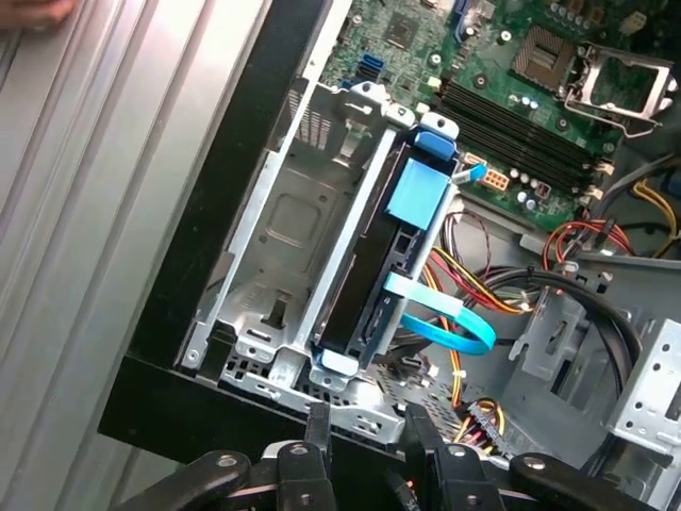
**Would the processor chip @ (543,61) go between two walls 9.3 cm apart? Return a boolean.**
True

